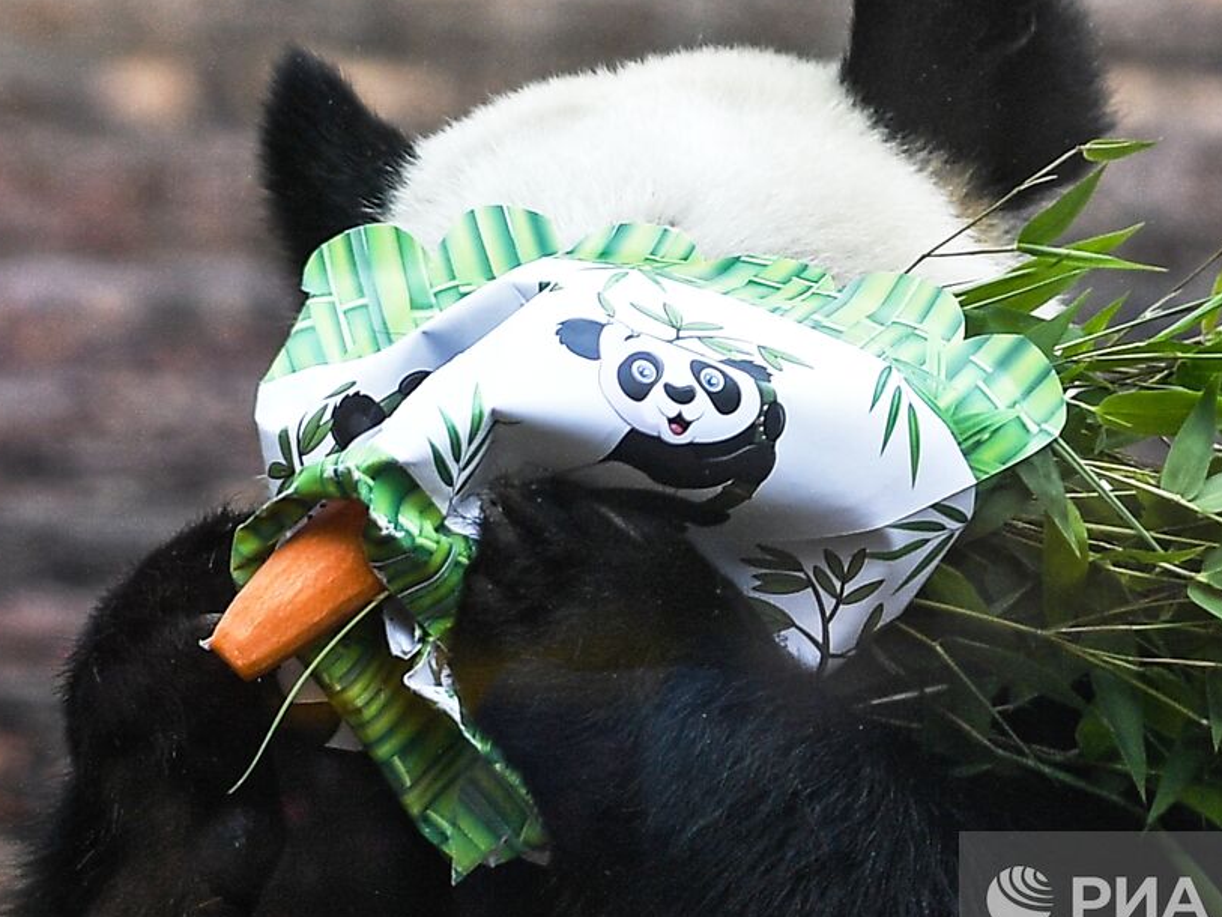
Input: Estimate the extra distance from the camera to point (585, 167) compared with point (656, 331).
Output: In this image, point (585, 167) is behind point (656, 331) by roughly 15.3 centimetres.
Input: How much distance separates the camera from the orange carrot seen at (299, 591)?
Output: From the lens, the orange carrot seen at (299, 591) is about 98.9 centimetres away.
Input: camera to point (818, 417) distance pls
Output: The z-distance from the camera to point (818, 417) is 99.7 centimetres.
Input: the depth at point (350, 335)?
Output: The camera is separated from point (350, 335) by 103.9 centimetres.
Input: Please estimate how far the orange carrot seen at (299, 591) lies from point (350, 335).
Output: The vector from the orange carrot seen at (299, 591) to point (350, 335) has a length of 10.6 centimetres.
